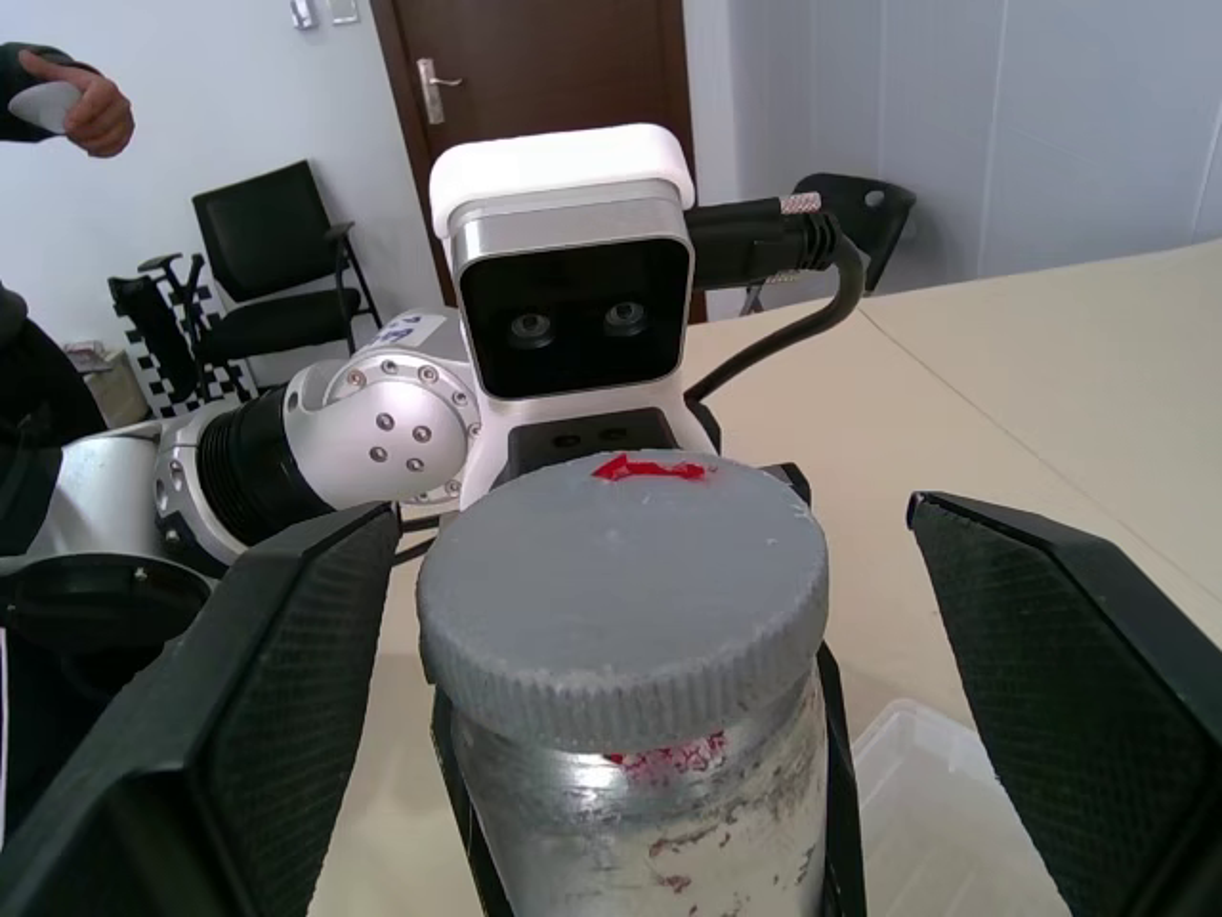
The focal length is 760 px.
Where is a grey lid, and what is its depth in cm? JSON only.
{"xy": [634, 612], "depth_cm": 7.4}
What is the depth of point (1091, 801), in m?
0.067
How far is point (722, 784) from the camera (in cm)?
7.4
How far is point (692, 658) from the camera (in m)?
0.067
